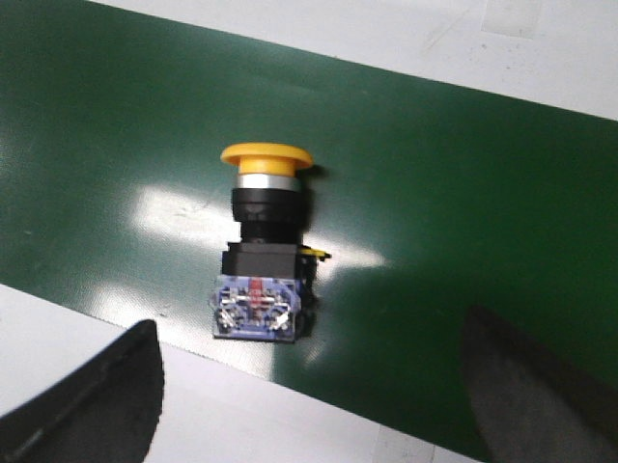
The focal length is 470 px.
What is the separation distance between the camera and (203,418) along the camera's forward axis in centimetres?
27.8

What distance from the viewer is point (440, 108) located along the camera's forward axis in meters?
0.21

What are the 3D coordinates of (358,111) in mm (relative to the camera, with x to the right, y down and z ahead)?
(24, -49, 215)

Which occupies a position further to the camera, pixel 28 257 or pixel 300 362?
pixel 28 257

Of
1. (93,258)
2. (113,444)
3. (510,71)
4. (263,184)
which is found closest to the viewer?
(113,444)

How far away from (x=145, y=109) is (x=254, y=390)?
0.542ft

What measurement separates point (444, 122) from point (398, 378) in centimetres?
11.1

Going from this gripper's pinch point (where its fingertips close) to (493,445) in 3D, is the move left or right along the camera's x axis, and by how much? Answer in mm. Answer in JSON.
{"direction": "right", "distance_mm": 36}

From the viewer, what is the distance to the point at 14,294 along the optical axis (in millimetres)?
306

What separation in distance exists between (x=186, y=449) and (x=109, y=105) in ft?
0.64

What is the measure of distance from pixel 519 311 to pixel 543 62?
15.7 centimetres

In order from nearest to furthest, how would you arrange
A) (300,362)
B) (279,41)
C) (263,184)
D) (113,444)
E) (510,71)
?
1. (113,444)
2. (263,184)
3. (300,362)
4. (510,71)
5. (279,41)

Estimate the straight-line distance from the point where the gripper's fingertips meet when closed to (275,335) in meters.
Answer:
0.07

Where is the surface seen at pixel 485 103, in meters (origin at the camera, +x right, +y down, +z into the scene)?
(0.077, -0.050, 0.207)

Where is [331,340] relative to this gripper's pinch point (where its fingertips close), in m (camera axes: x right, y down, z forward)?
(0.008, 0.020, 0.088)

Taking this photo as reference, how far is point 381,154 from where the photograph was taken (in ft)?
0.69

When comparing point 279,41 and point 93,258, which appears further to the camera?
point 279,41

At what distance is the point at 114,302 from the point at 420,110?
0.539 ft

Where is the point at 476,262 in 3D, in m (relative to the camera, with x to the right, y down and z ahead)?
(0.071, 0.018, 0.199)

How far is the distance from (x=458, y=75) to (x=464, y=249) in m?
0.12

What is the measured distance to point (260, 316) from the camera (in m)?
0.18

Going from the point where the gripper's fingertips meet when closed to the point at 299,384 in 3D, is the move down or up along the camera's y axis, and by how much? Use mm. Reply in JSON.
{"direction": "down", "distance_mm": 38}

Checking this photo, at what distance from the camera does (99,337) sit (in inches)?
11.58

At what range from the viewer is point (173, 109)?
0.754ft

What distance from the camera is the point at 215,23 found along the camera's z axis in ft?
0.99

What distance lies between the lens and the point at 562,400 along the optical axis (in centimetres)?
7.4

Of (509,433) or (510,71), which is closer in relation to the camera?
(509,433)
